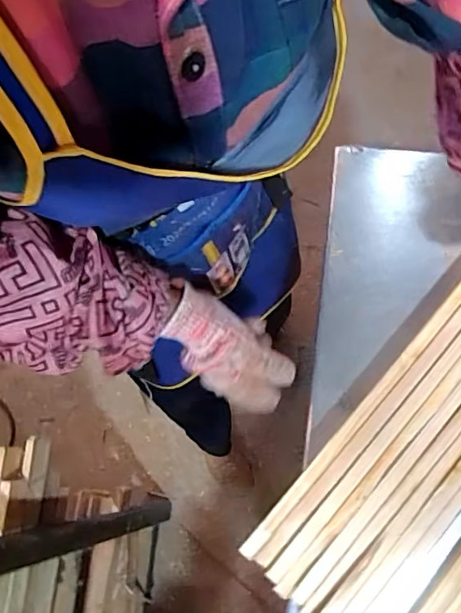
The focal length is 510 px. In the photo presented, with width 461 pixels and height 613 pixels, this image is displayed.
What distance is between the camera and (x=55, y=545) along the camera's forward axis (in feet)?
2.46

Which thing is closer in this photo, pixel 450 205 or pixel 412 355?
pixel 412 355

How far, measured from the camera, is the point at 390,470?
0.47 metres

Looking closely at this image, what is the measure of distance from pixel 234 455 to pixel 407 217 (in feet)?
2.68

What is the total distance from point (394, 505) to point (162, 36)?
42.9 cm

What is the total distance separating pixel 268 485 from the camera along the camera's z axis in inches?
47.01

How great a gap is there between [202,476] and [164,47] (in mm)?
1137

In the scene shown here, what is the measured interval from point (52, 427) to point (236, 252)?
936 millimetres

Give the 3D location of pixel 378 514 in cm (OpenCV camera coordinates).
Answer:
(14.0, 19.9, 46.3)

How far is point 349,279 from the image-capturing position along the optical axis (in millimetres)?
582

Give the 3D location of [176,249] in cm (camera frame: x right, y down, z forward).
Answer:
(-5.3, -5.7, 52.6)

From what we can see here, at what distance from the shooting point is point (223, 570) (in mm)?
1163

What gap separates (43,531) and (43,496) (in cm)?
4.9

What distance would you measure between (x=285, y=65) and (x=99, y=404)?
1152 mm

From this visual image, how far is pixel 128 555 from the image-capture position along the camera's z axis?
3.468ft

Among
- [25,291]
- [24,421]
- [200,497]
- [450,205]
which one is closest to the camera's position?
[25,291]

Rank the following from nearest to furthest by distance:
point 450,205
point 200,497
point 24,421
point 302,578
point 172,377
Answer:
point 302,578, point 450,205, point 172,377, point 200,497, point 24,421

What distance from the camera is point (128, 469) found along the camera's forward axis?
4.151 ft

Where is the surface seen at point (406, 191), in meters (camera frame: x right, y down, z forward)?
(0.206, -0.133, 0.588)

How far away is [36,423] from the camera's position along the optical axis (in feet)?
4.38

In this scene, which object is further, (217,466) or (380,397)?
(217,466)

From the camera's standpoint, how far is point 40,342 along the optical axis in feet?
1.37

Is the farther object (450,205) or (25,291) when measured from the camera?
(450,205)
